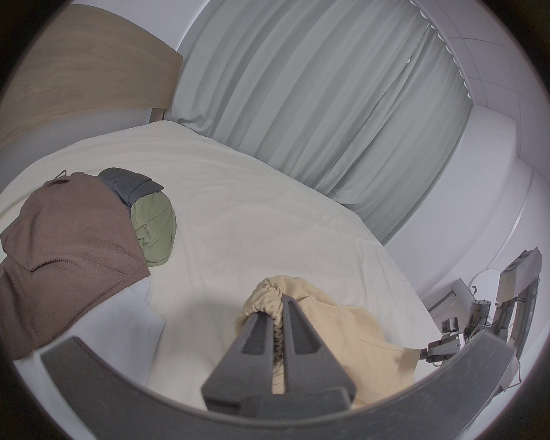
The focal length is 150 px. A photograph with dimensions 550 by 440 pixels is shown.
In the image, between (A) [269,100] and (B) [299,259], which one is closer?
(B) [299,259]

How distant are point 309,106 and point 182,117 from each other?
90.3 cm

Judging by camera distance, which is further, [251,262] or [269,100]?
[269,100]

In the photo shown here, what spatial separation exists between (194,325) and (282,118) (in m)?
1.205

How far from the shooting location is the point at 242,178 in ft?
2.075

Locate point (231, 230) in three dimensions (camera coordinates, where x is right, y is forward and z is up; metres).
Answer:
(-0.104, 0.350, -0.025)

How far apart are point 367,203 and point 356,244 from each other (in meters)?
0.957

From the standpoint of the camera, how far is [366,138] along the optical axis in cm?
100.8

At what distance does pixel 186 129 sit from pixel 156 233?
0.962m

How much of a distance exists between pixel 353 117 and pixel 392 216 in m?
1.270

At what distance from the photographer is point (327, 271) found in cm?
41.3

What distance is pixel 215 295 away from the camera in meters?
0.214

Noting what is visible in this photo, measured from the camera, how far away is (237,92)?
793 millimetres

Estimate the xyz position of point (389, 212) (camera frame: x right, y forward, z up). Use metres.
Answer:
(1.372, 1.510, 0.101)

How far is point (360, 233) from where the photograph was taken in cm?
95.8

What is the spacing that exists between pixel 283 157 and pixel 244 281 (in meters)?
1.080

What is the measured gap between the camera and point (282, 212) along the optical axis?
57.1 cm

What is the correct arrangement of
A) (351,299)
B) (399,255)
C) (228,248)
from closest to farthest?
(228,248), (351,299), (399,255)

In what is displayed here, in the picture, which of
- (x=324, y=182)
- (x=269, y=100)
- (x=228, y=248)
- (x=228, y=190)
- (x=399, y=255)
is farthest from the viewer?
(x=399, y=255)

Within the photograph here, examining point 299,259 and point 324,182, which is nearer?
point 299,259

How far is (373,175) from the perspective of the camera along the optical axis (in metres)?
1.225

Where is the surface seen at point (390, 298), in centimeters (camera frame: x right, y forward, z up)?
(46.5, 46.2, -31.3)

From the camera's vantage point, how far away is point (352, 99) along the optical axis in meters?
0.871
